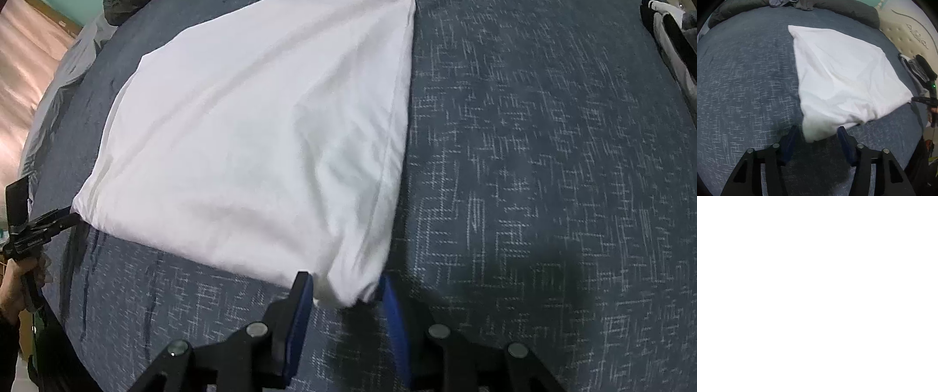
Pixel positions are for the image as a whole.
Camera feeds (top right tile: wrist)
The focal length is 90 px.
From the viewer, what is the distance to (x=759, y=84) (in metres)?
0.129

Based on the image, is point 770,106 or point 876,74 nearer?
point 770,106

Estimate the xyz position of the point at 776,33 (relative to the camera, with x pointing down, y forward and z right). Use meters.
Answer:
(-0.194, 0.189, -0.113)

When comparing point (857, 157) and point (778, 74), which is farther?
point (778, 74)

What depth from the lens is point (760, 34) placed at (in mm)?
174

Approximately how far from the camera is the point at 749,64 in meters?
0.132

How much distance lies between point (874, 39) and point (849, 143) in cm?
74.4

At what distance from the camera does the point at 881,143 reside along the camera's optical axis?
154mm

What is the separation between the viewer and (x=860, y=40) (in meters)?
0.290

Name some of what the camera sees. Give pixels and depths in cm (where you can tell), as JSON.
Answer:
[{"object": "blue-grey bedspread", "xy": [742, 75], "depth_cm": 12.1}, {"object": "white garment", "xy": [841, 78], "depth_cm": 17.0}, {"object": "cream headboard", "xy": [907, 34]}, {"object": "dark rolled blanket", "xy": [847, 10]}]

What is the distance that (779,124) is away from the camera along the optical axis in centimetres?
12.0

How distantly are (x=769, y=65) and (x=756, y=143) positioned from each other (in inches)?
5.26

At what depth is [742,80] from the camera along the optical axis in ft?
0.391

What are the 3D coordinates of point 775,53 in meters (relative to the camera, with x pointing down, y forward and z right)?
(-0.101, 0.161, -0.084)

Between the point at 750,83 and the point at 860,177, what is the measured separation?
0.177m

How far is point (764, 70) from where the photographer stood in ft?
0.459

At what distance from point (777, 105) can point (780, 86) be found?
31 mm

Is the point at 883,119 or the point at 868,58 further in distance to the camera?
the point at 868,58
